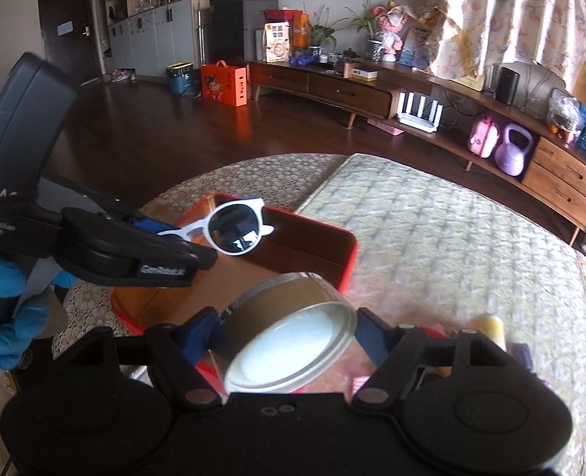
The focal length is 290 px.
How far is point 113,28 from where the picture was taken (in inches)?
111.29

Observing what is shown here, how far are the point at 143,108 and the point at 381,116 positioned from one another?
2029 millimetres

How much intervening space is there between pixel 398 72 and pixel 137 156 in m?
1.608

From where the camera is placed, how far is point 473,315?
0.947 feet

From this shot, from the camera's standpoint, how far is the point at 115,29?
9.166 ft

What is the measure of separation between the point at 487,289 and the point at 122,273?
0.388 meters

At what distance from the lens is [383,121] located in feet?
5.085

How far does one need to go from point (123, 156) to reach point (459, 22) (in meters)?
2.116

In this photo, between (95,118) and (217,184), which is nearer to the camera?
(217,184)

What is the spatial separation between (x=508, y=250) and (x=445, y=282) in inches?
6.24

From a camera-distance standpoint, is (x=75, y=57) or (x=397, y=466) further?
(x=75, y=57)

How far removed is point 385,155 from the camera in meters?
1.561

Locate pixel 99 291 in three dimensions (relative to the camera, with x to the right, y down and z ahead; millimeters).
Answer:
(-240, 65, 301)

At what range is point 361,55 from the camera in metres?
1.607

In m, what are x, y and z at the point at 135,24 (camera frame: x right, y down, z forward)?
(-1.916, -2.643, 2.473)

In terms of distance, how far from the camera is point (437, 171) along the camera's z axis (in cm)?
146.9

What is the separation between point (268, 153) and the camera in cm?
152.1

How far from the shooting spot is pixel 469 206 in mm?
436

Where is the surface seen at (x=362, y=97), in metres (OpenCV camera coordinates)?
(0.406, -0.825, 1.539)

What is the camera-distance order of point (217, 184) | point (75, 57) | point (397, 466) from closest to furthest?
point (397, 466), point (217, 184), point (75, 57)

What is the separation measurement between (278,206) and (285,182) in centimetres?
6.6

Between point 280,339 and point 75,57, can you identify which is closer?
point 280,339

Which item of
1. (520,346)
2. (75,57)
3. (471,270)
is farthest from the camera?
(75,57)
